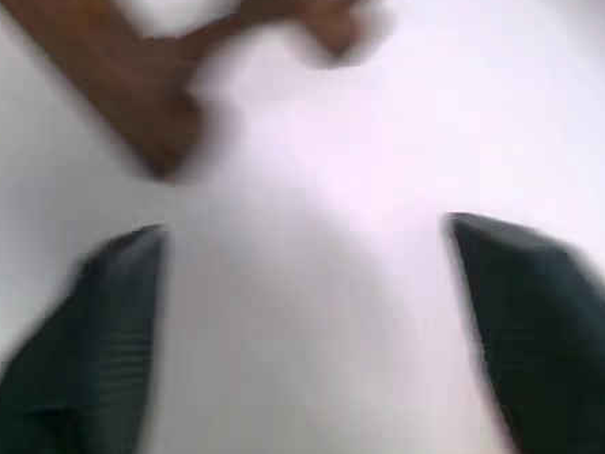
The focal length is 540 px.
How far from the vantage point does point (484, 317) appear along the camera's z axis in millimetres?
91

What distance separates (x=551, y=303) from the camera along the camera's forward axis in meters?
0.073

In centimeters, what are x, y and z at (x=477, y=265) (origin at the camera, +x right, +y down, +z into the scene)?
(3.0, 0.7, 9.4)

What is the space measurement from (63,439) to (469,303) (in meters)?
0.069

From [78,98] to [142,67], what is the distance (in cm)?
2.1

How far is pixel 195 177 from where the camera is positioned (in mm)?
157

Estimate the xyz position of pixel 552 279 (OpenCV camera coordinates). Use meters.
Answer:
(0.033, 0.007, 0.075)

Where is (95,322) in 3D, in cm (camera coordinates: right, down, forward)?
(-2.7, 1.2, 6.8)

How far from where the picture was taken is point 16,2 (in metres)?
0.144

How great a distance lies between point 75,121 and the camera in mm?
147

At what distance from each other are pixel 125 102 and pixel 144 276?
2.94 inches

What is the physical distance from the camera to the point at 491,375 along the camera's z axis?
0.088 meters

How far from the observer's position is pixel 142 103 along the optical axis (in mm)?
143

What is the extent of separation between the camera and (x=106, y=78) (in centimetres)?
14.3

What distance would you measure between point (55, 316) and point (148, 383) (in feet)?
0.072

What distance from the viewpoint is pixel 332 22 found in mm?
117
